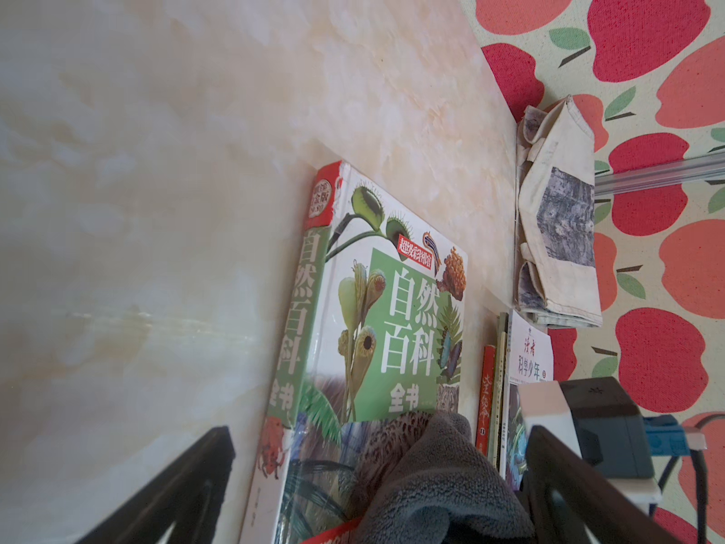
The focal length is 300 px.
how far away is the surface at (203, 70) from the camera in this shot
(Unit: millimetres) 153 millimetres
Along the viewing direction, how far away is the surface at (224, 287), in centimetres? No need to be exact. 16 centimetres
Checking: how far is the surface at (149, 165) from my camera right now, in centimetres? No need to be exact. 14 centimetres
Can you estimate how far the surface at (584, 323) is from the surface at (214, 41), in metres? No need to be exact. 0.62 metres
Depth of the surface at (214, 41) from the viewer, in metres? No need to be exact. 0.16 metres
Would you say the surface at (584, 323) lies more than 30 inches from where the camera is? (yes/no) no
